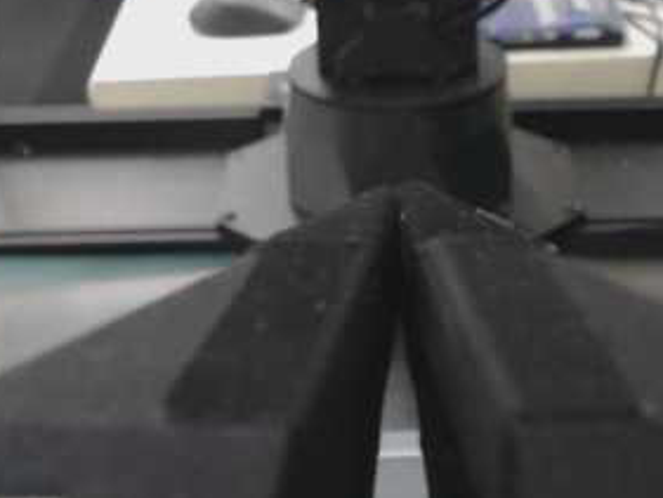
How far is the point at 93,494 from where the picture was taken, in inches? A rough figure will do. 3 in
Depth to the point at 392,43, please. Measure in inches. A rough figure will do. 28 in
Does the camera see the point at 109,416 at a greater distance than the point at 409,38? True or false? false
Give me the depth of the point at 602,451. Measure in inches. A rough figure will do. 3 in
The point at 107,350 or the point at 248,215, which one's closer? the point at 107,350
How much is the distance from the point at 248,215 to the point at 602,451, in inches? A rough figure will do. 28 in
